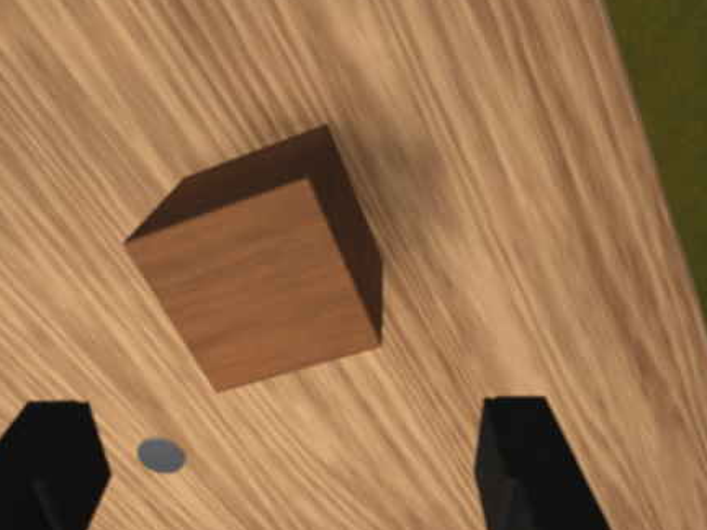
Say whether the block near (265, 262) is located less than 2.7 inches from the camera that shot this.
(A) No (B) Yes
A
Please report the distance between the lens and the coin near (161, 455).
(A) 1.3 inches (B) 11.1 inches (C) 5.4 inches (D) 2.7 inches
B
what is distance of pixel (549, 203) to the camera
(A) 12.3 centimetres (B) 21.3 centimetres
B
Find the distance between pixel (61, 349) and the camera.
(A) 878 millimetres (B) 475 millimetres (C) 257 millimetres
C
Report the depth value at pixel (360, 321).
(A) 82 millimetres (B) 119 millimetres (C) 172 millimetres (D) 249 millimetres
C
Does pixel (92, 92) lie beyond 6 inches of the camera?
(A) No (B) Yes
B
